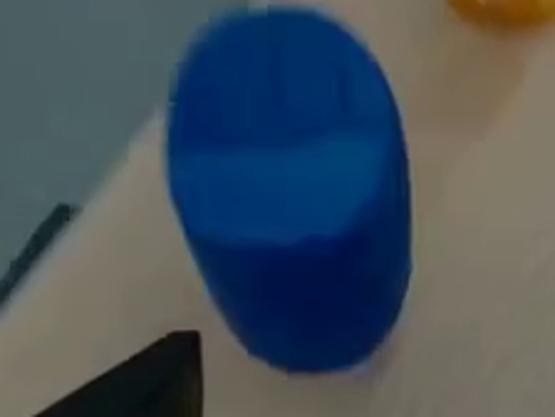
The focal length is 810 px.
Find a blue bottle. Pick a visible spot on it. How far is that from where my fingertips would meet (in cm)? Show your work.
Where the fingertips would meet: pixel (407, 379), depth ≈ 11.0 cm
Blue bottle: pixel (291, 187), depth ≈ 12.3 cm
Forward = object depth − fingertip depth = 12.3 − 11.0 = 1.3 cm
Right of the fingertips ≈ -1.6 cm
Down from the fingertips ≈ -2.7 cm
Straight-line distance = √(forward² + right² + down²) = √(1.3² + (-1.6)² + (-2.7)²) = 3.4 cm
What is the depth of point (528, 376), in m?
0.202
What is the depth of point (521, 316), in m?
0.206
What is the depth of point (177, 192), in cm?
12.6
